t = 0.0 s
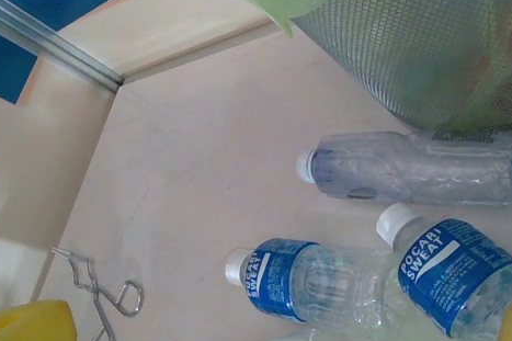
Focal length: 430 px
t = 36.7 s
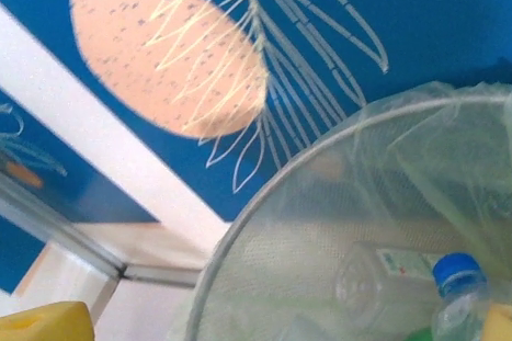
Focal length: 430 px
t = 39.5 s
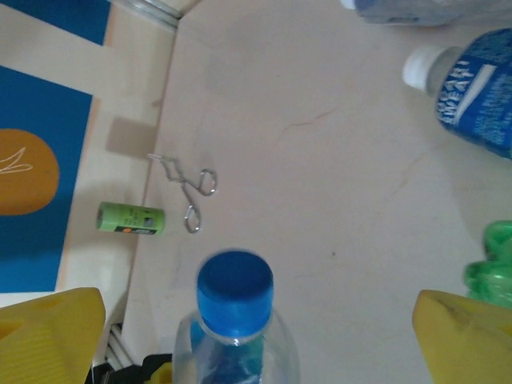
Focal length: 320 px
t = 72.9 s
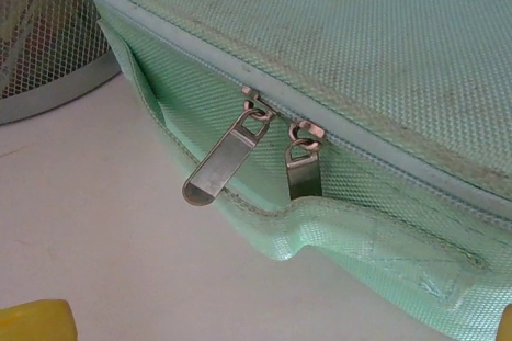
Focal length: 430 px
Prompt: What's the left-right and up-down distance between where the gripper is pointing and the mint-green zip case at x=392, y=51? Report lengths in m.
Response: right: 0.029; up: 0.049

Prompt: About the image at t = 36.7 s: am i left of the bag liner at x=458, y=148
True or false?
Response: true

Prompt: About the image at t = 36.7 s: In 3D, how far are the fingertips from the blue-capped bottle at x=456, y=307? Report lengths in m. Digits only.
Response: 0.205

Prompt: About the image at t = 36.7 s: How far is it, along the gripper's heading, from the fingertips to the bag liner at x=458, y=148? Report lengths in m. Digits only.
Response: 0.185

